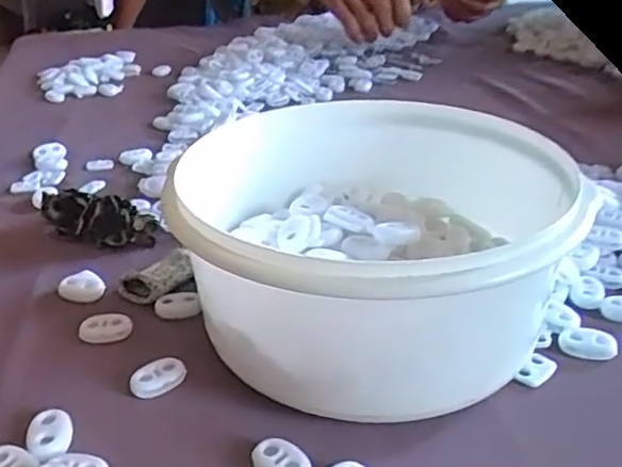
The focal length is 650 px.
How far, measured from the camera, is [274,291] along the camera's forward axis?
0.655 feet

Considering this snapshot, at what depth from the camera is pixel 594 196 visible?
238 millimetres

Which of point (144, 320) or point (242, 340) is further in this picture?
point (144, 320)

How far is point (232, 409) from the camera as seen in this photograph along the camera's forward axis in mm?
248

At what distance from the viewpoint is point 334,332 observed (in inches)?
7.97

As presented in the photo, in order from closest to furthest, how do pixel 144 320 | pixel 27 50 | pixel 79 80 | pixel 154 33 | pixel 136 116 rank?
pixel 144 320
pixel 136 116
pixel 79 80
pixel 27 50
pixel 154 33

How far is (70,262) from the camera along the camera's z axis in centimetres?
34.5

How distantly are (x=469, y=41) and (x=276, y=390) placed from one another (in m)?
0.566

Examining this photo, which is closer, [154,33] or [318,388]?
[318,388]

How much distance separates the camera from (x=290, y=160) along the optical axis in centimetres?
31.2

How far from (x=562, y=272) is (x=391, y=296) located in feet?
0.477

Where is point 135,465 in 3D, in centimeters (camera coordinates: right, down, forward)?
(-6.1, 8.1, 22.6)

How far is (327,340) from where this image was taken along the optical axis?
206mm

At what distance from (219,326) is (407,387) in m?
0.072

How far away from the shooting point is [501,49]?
67.9 centimetres

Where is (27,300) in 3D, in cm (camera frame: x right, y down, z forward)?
(-13.8, 3.2, 31.5)

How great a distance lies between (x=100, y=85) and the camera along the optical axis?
61.6 cm

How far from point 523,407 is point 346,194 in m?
0.130

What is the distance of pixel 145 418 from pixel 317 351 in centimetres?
8.1

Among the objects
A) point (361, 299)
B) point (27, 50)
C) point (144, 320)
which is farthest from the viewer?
point (27, 50)

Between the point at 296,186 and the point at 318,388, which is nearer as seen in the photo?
the point at 318,388

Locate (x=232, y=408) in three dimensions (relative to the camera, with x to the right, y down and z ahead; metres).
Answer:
(-0.030, 0.067, 0.248)
